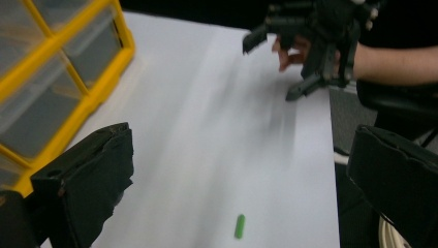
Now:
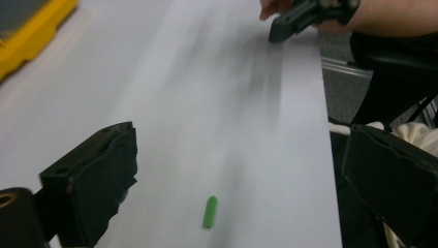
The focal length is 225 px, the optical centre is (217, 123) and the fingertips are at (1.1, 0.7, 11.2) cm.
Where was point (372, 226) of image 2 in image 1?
[370, 245]
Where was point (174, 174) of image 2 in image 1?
[212, 195]
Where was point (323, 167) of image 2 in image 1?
[328, 193]
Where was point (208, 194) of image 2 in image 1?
[238, 212]
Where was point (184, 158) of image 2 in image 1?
[219, 183]
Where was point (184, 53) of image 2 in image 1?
[217, 95]
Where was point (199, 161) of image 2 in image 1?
[231, 186]
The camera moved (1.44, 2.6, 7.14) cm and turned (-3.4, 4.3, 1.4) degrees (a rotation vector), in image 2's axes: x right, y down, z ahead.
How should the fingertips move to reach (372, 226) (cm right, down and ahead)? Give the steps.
Same point in image 1: (370, 245)
Lens distortion: small
With the camera's turn undone = (370, 245) rotated by (3.4, -4.3, -1.4) degrees = (345, 220)
Shift in x = 345 - 372 = -27 px
Pixels from centre = 345 - 217 = 128 px
Depth = (focal length × move right - pixels from centre × move ahead) / shift = (225 × 1.44 - 128 × 7.14) / (-27) = (324 - 913.92) / (-27) = -589.92 / (-27) = 21.8 cm
Right of the camera ≈ 15.2 cm
Down from the camera ≈ 10.2 cm
From the fingertips = (right, down, depth) - fingertips = (15.2, 10.2, 21.8) - (1.1, 0.7, 11.2) = (14.1, 9.5, 10.6) cm
Is that point where the fingertips would close? no
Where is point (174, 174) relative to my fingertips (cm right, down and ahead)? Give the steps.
Same point in image 1: (212, 195)
Lens distortion: small
With the camera's turn undone = (212, 195) rotated by (3.4, -4.3, -1.4) degrees = (197, 181)
Shift in x = 197 - 174 = 23 px
Pixels from centre = 197 - 217 = -20 px
Depth = (focal length × move right - pixels from centre × move ahead) / shift = (225 × 1.44 - (-20) × 7.14) / 23 = (324 - (-142.8)) / 23 = 466.8 / 23 = 20.3 cm
Right of the camera = (x - centre x) × depth / focal length = (174 - 217) × 20.3 / 225 = -3.9 cm
Down from the camera = (y - centre y) × depth / focal length = (174 - 123) × 20.3 / 225 = 4.6 cm
From the fingertips = (right, down, depth) - fingertips = (-3.9, 4.6, 20.3) - (1.1, 0.7, 11.2) = (-5.0, 3.9, 9.1) cm
Is that point where the fingertips would close? no
